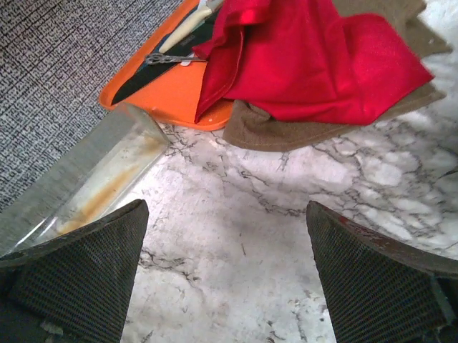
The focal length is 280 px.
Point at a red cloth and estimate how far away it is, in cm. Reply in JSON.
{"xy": [303, 62], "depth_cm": 21.7}
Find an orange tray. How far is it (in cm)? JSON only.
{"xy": [169, 98], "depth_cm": 34.9}
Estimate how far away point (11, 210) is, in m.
0.258
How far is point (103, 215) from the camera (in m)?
0.282
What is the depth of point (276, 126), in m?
0.270
